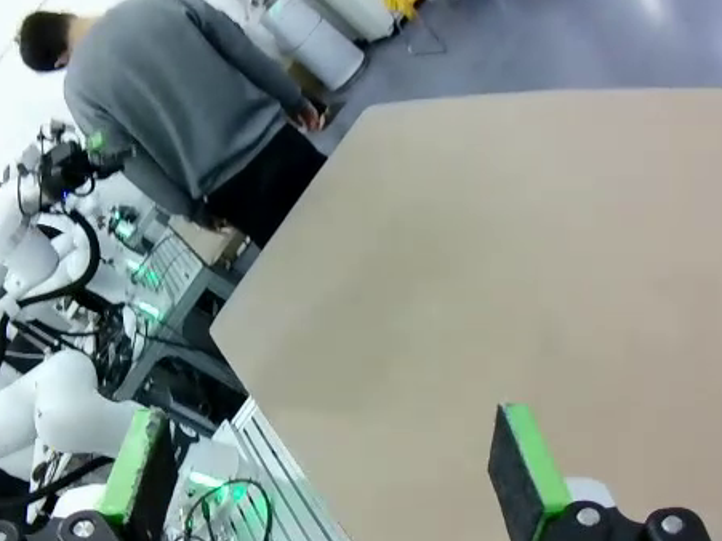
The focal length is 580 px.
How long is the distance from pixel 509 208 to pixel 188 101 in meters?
0.950

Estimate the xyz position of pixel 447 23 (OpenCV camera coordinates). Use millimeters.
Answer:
(608, -1668, 3646)

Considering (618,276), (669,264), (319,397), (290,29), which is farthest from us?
(290,29)

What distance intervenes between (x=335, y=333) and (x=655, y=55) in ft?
6.142

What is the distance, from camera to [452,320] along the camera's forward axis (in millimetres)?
645

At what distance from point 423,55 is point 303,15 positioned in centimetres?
90.4

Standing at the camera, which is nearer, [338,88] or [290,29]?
[290,29]

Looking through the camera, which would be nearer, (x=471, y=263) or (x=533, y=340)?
(x=533, y=340)

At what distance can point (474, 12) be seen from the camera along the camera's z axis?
134.92 inches

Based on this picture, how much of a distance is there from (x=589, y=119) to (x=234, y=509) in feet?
2.838

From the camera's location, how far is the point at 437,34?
3.662 m

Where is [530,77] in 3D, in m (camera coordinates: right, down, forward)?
(0.800, -0.889, 2.511)

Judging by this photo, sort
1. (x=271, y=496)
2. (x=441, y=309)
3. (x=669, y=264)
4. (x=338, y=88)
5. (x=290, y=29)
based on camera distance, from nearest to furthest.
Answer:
(x=669, y=264) → (x=441, y=309) → (x=271, y=496) → (x=290, y=29) → (x=338, y=88)

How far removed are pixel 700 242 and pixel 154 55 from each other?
49.58 inches

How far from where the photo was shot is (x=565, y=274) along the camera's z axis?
55.4cm

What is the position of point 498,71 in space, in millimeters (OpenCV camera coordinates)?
(712, -1006, 2767)

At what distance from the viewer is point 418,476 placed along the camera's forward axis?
54.4 centimetres

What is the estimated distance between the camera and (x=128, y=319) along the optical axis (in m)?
2.064

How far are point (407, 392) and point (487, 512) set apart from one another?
0.193 m

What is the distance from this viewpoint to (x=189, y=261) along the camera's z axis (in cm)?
212.2

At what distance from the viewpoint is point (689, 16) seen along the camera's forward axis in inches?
73.66

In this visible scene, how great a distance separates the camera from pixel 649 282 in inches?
18.54

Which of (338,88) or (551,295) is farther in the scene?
(338,88)
